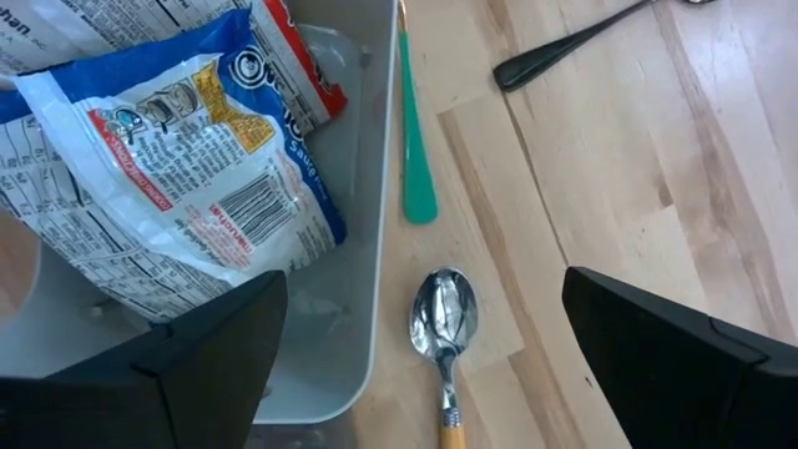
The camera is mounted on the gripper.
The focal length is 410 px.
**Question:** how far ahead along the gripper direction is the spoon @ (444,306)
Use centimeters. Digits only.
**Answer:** 9.9

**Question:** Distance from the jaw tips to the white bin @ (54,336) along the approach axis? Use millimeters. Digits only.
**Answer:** 42

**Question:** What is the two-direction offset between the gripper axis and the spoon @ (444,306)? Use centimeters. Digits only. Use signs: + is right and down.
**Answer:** +1.5, +6.7

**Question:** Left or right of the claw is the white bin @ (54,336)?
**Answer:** left

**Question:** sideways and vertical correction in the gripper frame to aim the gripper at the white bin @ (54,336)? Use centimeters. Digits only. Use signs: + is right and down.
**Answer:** -15.1, +4.6

